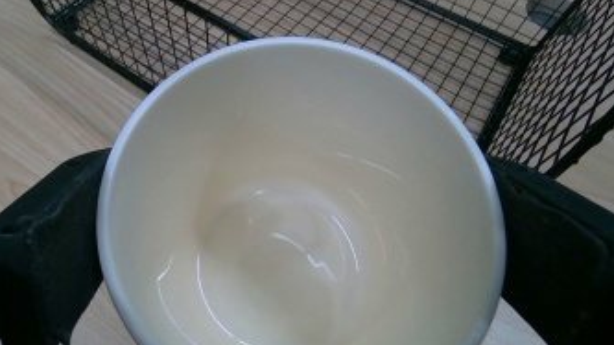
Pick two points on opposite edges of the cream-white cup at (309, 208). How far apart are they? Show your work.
True size ≈ 7.8 cm
Endpoints: (100, 208), (498, 208)
Size in the image = 498 − 100 = 398 px
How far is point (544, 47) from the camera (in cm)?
29.0
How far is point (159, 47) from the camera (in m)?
0.304
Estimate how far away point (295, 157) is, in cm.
10.7
